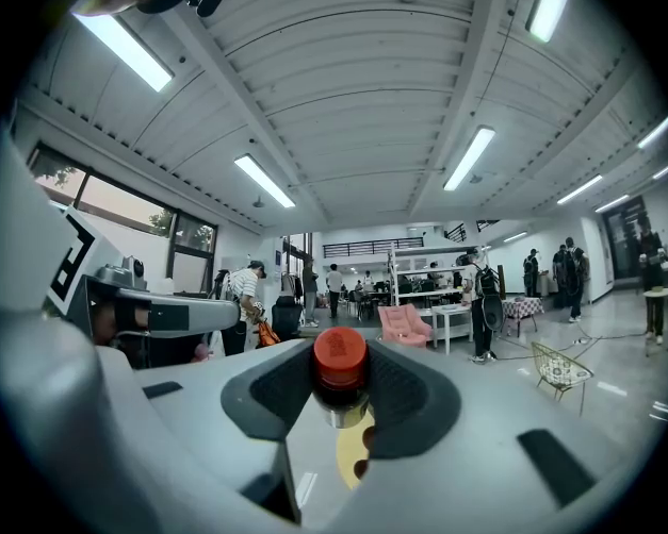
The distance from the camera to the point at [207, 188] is 2.23 meters.
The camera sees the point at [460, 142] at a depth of 1.33 meters.
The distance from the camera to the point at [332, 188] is 2.60 meters.
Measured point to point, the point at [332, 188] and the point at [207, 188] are 2.25 meters apart.
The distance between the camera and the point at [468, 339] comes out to 2.27 meters.
